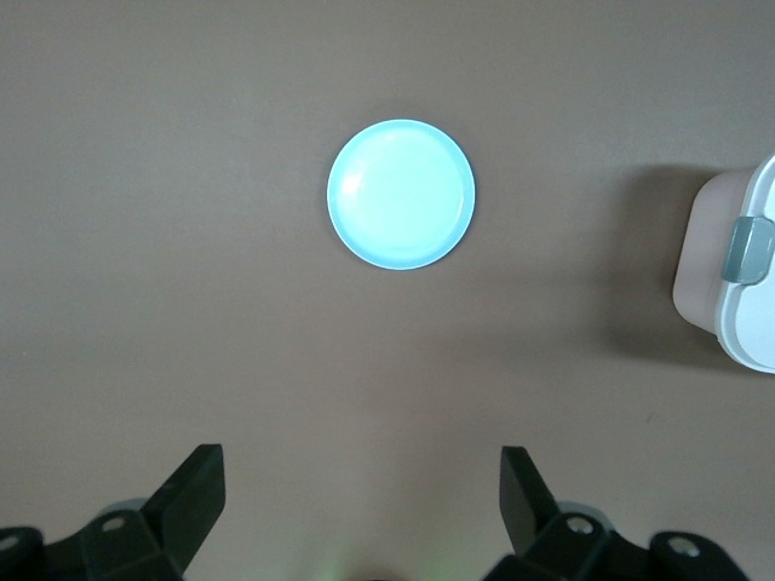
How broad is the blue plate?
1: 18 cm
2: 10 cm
1

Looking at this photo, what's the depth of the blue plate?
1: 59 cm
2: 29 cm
1

